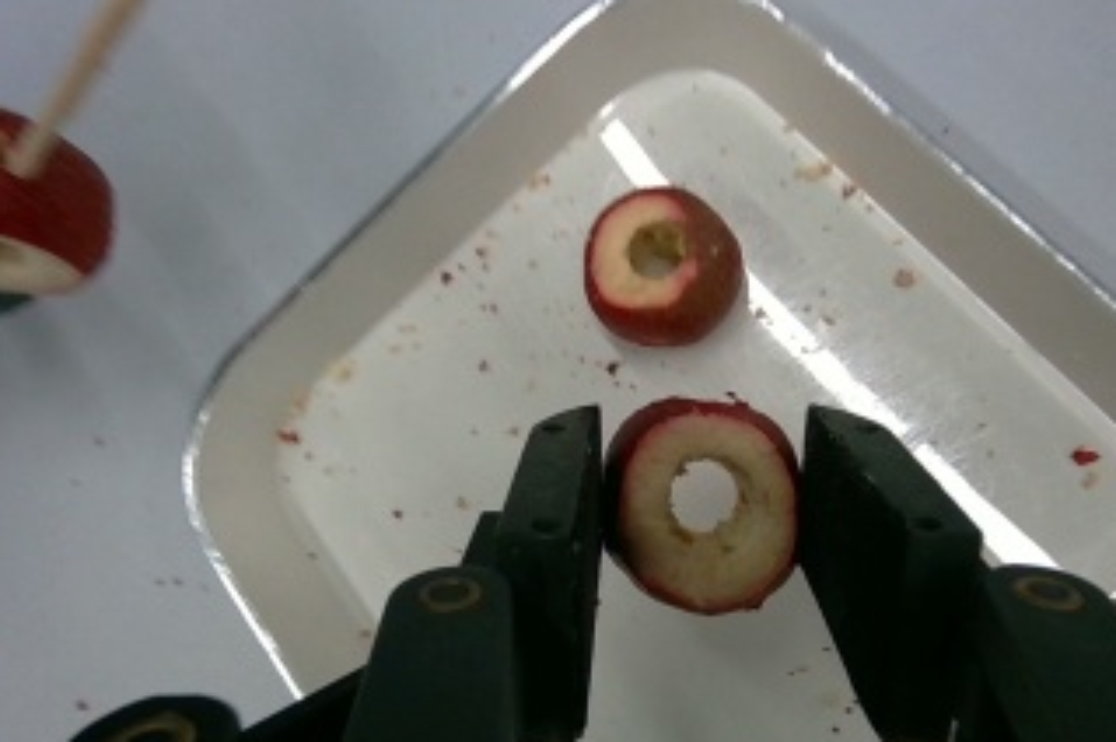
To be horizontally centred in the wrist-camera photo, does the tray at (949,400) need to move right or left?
left
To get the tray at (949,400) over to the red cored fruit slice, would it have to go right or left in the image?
left
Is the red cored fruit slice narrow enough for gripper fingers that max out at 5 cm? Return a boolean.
True
